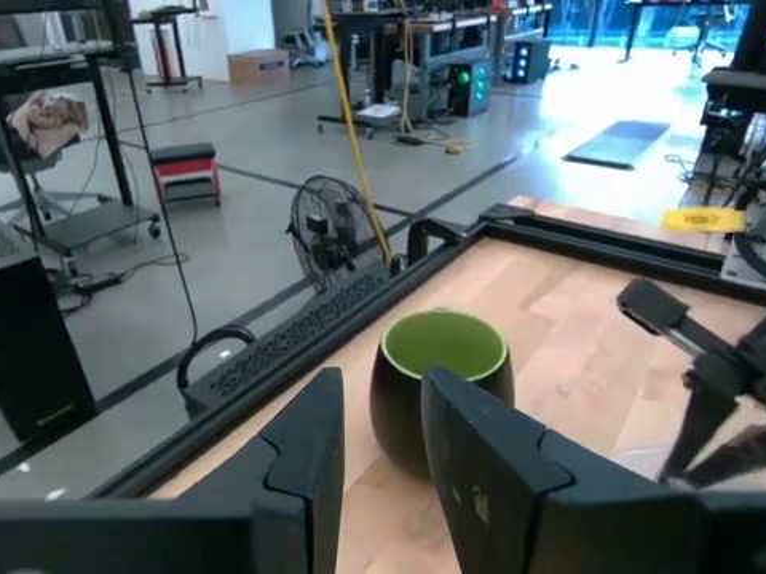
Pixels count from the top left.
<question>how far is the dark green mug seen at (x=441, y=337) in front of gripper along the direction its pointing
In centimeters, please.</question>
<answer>I'd say 25.5 centimeters.</answer>
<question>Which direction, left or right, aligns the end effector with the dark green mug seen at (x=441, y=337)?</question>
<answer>Going by the photo, right.</answer>
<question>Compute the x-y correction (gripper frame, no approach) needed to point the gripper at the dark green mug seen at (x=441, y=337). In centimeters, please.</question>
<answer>Shift 7.2 centimeters right and 10.8 centimeters down.</answer>
